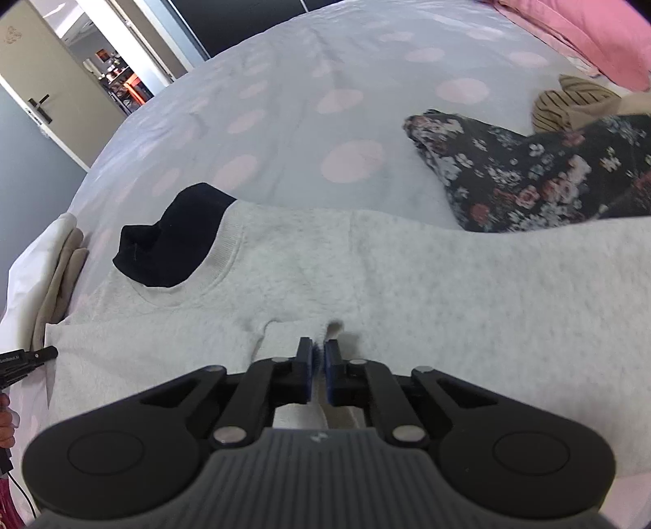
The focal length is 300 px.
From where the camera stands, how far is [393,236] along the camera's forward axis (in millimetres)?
227

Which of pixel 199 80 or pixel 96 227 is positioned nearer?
pixel 96 227

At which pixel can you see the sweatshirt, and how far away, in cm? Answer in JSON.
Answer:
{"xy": [407, 285], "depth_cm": 21.1}

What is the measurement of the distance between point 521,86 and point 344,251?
34.5cm

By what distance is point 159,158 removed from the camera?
1.812 ft

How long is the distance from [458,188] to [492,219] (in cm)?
3.6

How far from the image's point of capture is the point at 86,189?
797 mm

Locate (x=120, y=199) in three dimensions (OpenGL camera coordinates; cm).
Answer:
(-43.8, 16.7, -54.9)

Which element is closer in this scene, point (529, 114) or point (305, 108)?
point (529, 114)

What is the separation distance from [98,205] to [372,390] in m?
0.82

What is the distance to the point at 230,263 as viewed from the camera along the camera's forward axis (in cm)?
27.6

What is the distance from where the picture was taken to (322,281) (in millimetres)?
237

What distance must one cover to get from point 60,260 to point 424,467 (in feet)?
2.18

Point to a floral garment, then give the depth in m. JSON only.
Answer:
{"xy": [529, 171], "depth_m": 0.211}

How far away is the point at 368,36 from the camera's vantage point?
51.3 centimetres

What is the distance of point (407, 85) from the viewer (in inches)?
14.05

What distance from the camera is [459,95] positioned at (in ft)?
1.02

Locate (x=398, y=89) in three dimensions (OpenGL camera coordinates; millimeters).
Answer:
(108, 258, -358)

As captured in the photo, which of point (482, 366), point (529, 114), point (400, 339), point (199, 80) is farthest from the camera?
point (199, 80)
